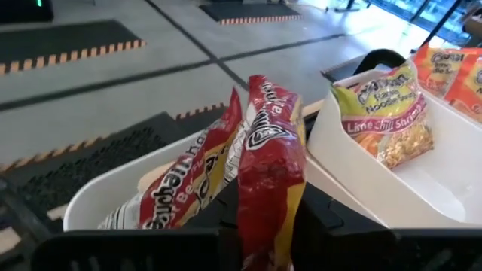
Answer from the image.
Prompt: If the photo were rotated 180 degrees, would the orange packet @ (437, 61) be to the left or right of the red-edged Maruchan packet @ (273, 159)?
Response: left

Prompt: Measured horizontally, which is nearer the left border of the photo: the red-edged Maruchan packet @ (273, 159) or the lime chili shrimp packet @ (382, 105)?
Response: the red-edged Maruchan packet

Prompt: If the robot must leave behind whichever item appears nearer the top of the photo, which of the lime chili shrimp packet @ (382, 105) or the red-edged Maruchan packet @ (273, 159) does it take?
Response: the red-edged Maruchan packet

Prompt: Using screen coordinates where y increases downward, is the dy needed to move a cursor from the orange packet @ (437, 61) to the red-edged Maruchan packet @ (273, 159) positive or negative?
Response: positive

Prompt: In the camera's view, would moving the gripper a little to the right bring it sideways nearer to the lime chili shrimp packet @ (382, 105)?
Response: yes

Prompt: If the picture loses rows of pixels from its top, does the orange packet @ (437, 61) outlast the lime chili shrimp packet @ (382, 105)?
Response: no

